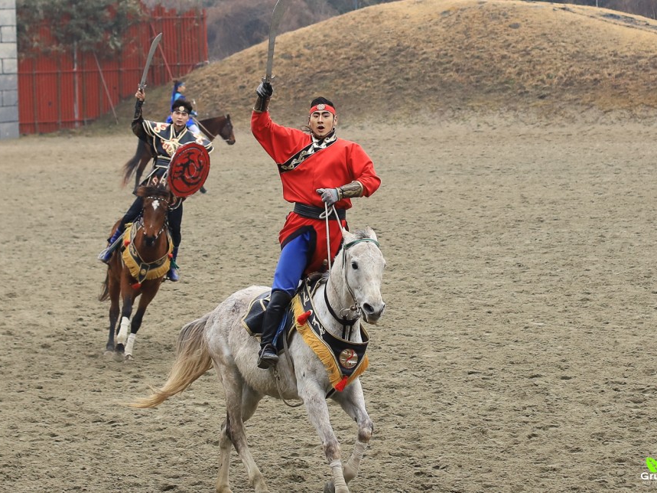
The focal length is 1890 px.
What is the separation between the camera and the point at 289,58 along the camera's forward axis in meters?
60.2

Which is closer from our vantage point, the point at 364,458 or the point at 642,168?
the point at 364,458

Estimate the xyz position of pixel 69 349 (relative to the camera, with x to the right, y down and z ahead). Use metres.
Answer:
(-2.48, 0.99, 18.10)

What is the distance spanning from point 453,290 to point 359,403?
10.6m

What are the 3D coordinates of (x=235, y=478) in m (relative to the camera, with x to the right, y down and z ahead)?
(-0.61, 1.52, 12.37)

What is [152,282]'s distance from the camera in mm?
17729

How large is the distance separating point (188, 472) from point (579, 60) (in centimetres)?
4180

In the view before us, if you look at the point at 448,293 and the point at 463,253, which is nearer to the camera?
the point at 448,293

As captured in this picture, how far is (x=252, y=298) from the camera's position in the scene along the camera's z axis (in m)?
12.2

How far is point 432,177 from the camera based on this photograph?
119 feet

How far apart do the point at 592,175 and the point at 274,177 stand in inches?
282

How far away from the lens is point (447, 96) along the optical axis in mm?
52448

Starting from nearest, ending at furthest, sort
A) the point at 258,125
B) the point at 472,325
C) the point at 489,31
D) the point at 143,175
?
the point at 258,125
the point at 472,325
the point at 143,175
the point at 489,31

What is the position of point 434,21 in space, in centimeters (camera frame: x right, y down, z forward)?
(336, -715, 6007)

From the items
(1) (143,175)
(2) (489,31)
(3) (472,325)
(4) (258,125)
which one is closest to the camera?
(4) (258,125)

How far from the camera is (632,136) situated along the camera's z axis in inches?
1680

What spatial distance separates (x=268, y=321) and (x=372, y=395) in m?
3.94

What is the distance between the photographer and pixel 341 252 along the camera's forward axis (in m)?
10.3

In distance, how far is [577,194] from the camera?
31.4 metres

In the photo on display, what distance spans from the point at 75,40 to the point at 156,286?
42.7m

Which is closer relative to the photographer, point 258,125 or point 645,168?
point 258,125

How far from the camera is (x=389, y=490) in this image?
1148 centimetres

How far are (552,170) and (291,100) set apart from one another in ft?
66.9
